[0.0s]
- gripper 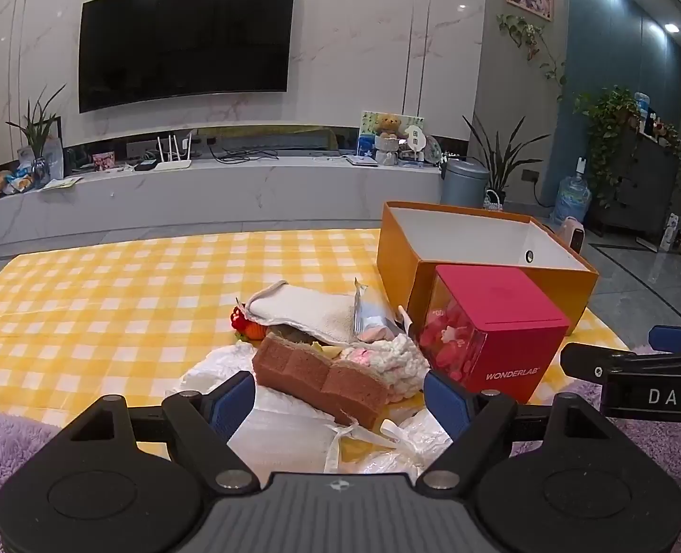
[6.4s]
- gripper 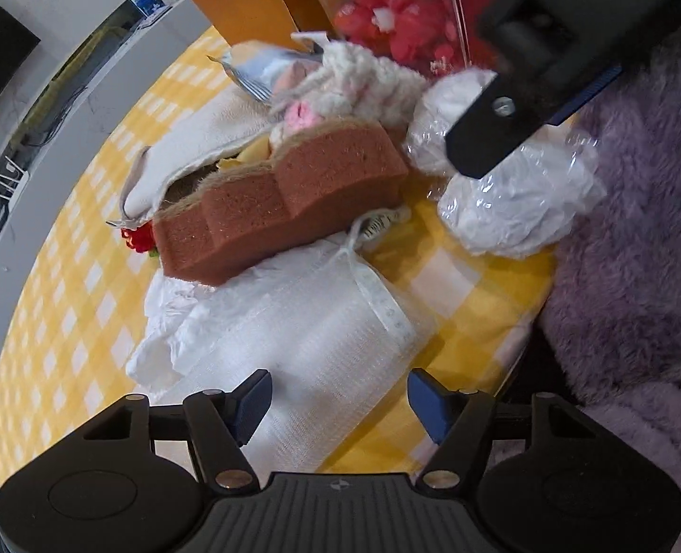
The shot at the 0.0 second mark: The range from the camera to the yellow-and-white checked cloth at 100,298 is 0.44 m.
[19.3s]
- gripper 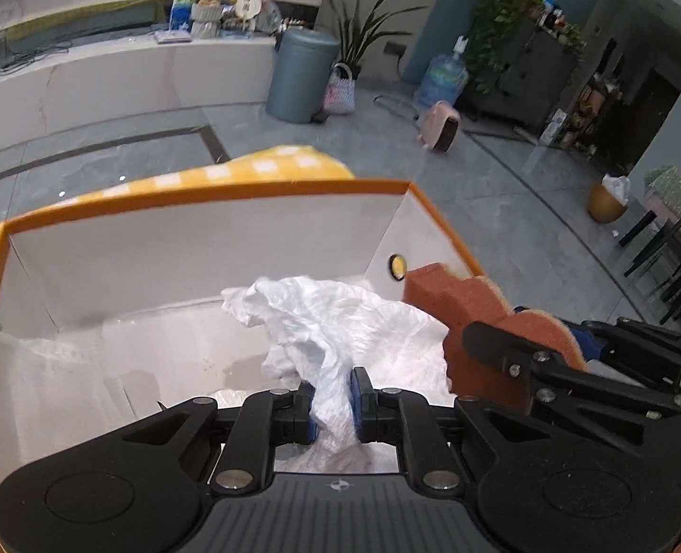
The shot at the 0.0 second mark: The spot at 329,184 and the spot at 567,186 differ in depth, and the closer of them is the spot at 329,184.
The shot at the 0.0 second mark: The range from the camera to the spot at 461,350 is 0.30 m.
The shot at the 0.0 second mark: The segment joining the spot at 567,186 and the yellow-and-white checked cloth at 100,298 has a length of 2.69 m.
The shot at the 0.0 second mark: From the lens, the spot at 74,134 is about 1.53 m away.
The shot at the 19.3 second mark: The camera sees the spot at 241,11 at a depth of 1.15 m.
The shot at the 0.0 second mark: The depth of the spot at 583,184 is 2.04 m.
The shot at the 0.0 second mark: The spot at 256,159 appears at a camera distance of 1.77 m.
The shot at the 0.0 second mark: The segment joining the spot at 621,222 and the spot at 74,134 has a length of 3.90 m.
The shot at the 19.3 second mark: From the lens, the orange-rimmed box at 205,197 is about 0.18 m away.
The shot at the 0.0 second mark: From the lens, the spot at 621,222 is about 2.15 m away.
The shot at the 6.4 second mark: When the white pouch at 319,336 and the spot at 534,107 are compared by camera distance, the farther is the white pouch at 319,336.
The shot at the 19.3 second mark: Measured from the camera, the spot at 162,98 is 1.17 m away.
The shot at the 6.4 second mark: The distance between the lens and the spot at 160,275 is 0.24 m.
